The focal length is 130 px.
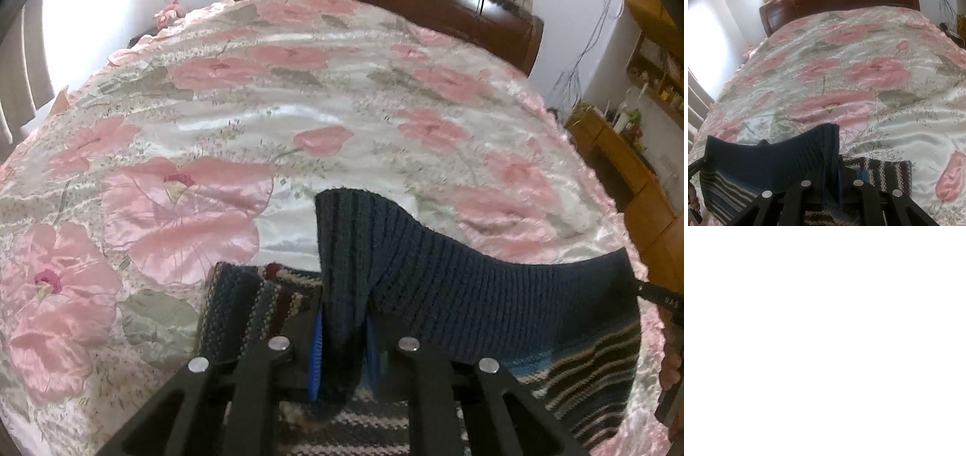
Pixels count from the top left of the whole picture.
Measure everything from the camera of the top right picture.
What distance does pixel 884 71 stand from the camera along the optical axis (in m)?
0.347

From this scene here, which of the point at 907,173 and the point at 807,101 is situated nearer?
the point at 907,173

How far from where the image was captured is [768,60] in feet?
2.387

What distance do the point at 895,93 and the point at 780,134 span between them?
1.059ft

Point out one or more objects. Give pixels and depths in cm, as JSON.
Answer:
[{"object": "hem", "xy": [781, 163], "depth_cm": 14.5}]

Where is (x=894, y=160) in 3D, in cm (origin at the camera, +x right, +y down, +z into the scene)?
(11.7, 8.2, 18.7)

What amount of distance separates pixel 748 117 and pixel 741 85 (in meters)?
0.393

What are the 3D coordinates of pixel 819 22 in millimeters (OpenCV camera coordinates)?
(-65, -741, 835)

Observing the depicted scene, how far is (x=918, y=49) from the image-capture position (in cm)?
36.5

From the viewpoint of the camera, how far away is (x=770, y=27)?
4.003 feet

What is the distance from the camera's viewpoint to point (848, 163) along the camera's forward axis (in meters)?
0.214

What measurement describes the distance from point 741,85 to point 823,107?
63.0cm

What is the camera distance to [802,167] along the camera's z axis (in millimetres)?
128

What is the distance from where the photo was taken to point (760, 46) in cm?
98.2

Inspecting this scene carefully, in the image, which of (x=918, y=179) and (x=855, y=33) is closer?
(x=918, y=179)

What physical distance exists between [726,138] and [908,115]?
2.002 ft

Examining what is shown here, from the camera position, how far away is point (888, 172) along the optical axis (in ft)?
0.537

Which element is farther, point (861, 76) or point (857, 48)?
point (857, 48)
